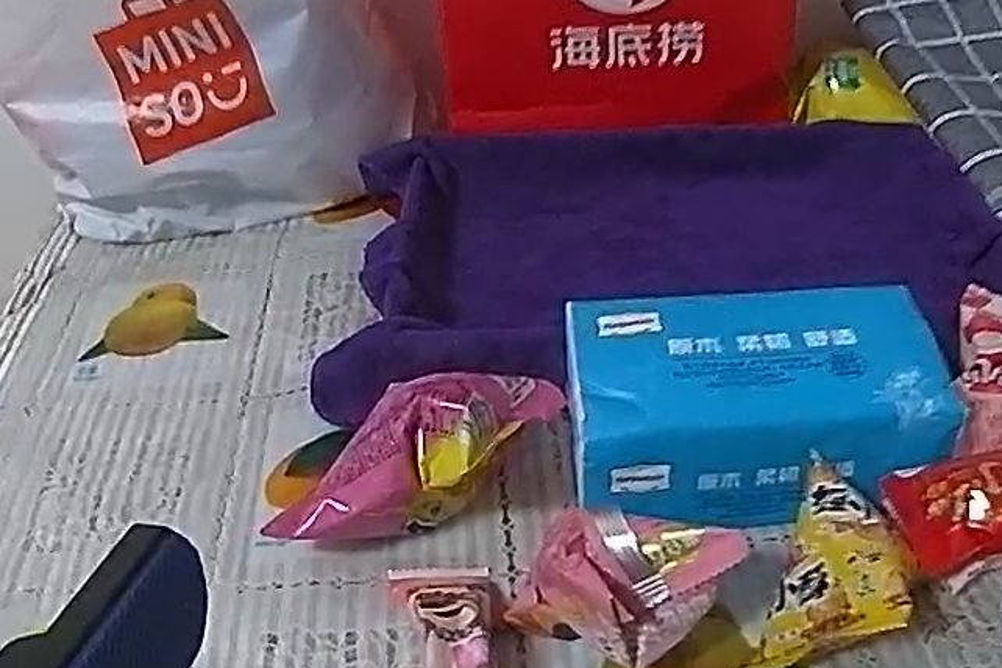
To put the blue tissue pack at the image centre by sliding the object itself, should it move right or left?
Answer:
Left
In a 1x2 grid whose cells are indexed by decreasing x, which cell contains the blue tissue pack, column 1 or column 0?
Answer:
Column 0
